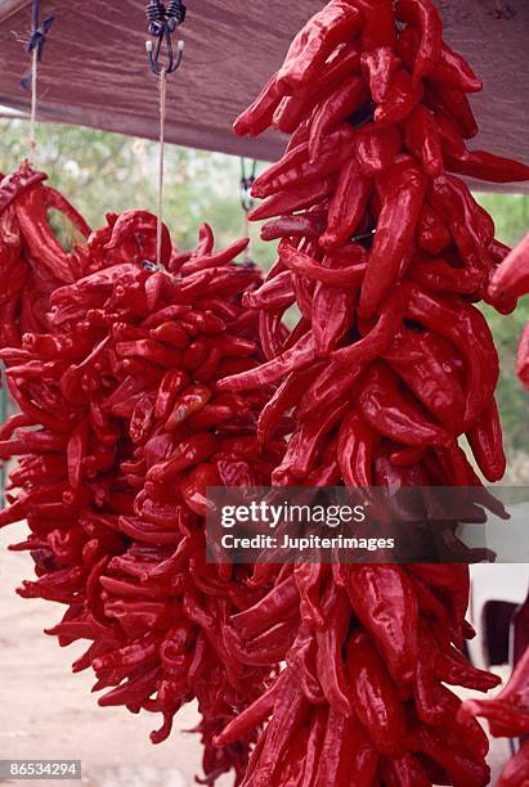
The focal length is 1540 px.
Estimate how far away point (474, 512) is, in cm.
144.0
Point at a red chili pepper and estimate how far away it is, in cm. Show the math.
Pixel: (391, 232)
Edge pixels: (368, 315), (411, 165)
Apparent size = sqrt((411 - 368)**2 + (315 - 165)**2) = 156 px
Actual size ~ 14.0 cm
Distance = focal length * actual size / apparent size = 1540 * 14.0 / 156 = 138.2 cm
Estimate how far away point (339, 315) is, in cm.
140.2
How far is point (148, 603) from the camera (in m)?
1.896
